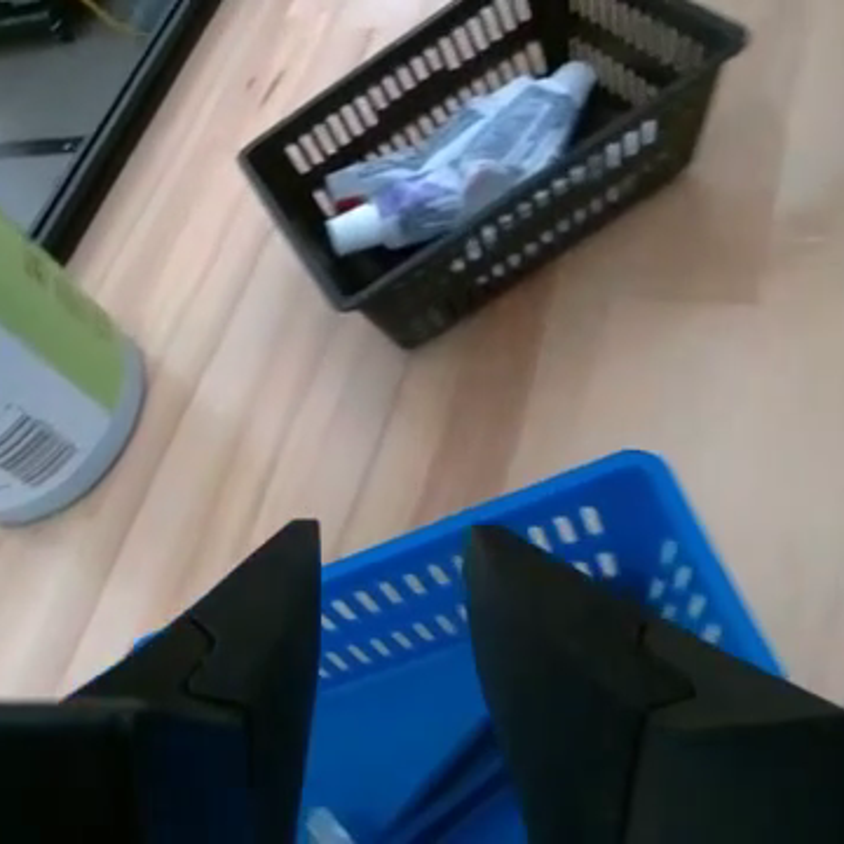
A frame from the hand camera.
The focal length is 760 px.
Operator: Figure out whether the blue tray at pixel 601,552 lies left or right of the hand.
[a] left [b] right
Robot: [b]
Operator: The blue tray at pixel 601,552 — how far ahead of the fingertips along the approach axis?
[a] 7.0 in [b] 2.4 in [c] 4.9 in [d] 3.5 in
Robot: [d]
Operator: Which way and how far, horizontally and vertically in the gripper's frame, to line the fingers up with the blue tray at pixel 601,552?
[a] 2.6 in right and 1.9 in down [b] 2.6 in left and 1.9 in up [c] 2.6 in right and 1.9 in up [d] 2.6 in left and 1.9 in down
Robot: [a]
